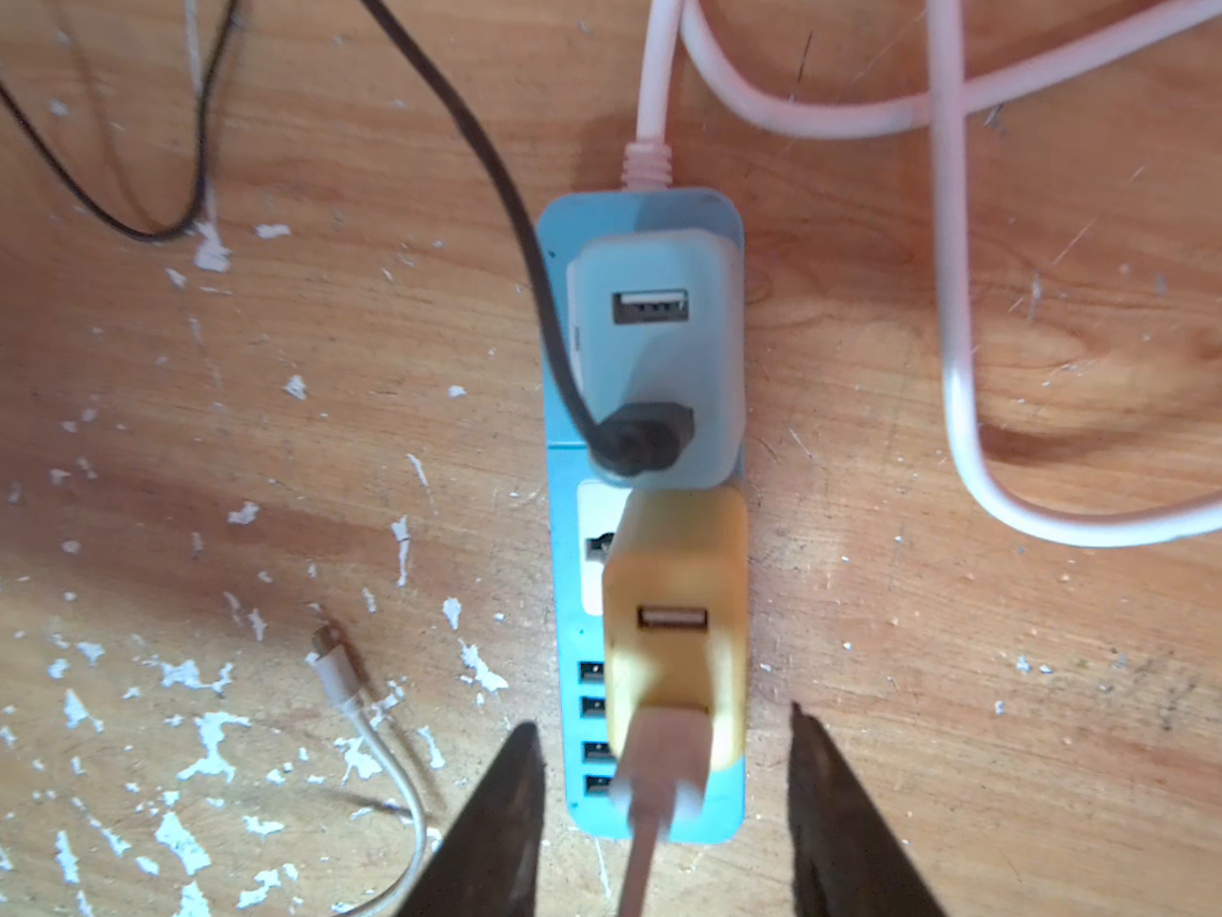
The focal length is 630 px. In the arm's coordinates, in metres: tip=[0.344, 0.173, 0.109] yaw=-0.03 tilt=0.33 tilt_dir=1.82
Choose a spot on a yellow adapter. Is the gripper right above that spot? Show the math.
Yellow adapter: pixel (673, 580)
Going straight down, the gripper lands at: (679, 714)
Error right in the picture ≈ -0.002 m
Error up in the picture ≈ 0.019 m
Picture right, in the arm's axes = (cos(yaw), sin(yaw)) = (cos(-0.03), sin(-0.03)) = (1.000, -0.030)
Picture up, in the arm's axes = (-sin(yaw), cos(yaw)) = (0.030, 1.000)
Move = error right × picture right + error up × picture up = -0.002 × (1.000, -0.030) + 0.019 × (0.030, 1.000) = (-0.001, 0.019) m
New position = tip + move = (0.344, 0.173) + (-0.001, 0.019) = (0.343, 0.192) m
Length of the move = √((-0.001)² + 0.019²) = 0.019 m
Lined up (within 0.02 m)? 0.019 < 0.02, so yes
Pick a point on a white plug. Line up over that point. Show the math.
White plug: pixel (654, 286)
Going straight down, the gripper lands at: (679, 714)
Error right in the picture ≈ -0.005 m
Error up in the picture ≈ 0.065 m
Picture right, in the arm's axes = (cos(yaw), sin(yaw)) = (cos(-0.03), sin(-0.03)) = (1.000, -0.030)
Picture up, in the arm's axes = (-sin(yaw), cos(yaw)) = (0.030, 1.000)
Move = error right × picture right + error up × picture up = -0.005 × (1.000, -0.030) + 0.065 × (0.030, 1.000) = (-0.003, 0.065) m
New position = tip + move = (0.344, 0.173) + (-0.003, 0.065) = (0.341, 0.238) m
Length of the move = √((-0.003)² + 0.065²) = 0.065 m
Lined up before the move (within 0.02 m)? 0.065 ≥ 0.02, so no
